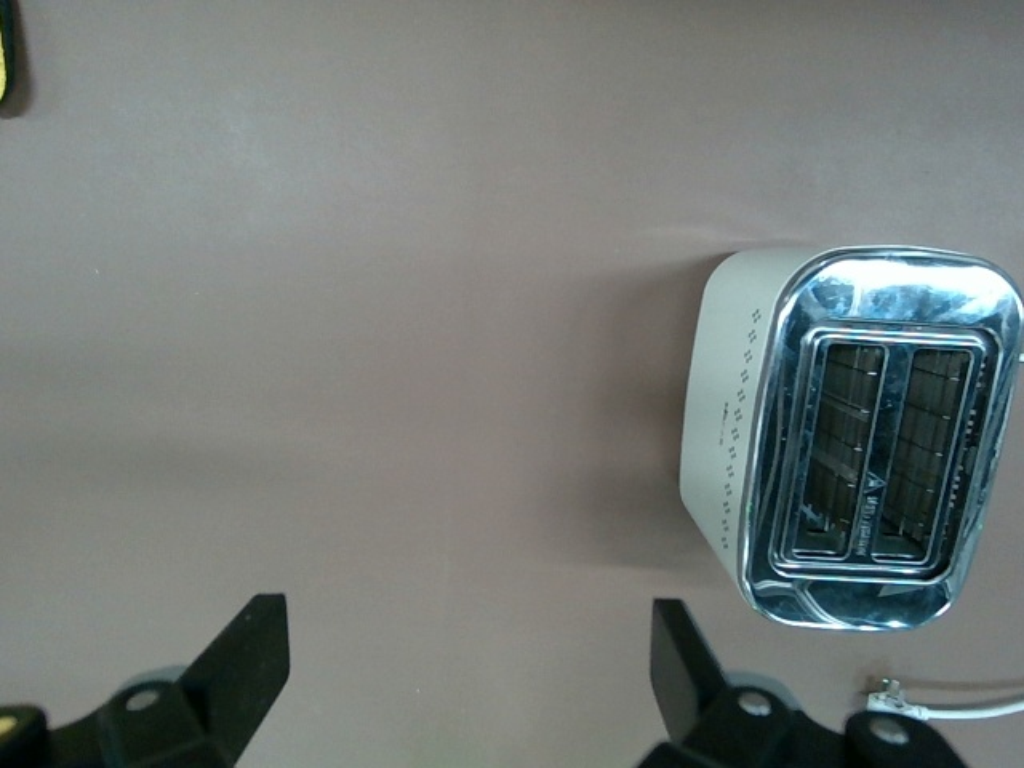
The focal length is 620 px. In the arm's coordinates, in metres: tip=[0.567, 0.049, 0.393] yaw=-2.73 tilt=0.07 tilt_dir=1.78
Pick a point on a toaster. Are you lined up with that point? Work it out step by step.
Toaster: at (855, 368)
Going straight down, the gripper lands at: (505, 370)
Gap right in the picture ≈ 0.220 m
Gap up in the picture ≈ 0.027 m
Picture right, in the arm's axes = (cos(yaw), sin(yaw)) = (cos(-2.73), sin(-2.73)) = (-0.916, -0.400)
Picture up, in the arm's axes = (-sin(yaw), cos(yaw)) = (0.400, -0.916)
Move = gap right × picture right + gap up × picture up = 0.220 × (-0.916, -0.400) + 0.027 × (0.400, -0.916) = (-0.191, -0.113) m
Goal = tip + move = (0.567, 0.049) + (-0.191, -0.113) = (0.376, -0.064) m
Distance to move = √((-0.191)² + (-0.113)²) = 0.222 m
Lined up (within 0.02 m)? 0.222 ≥ 0.02, so no
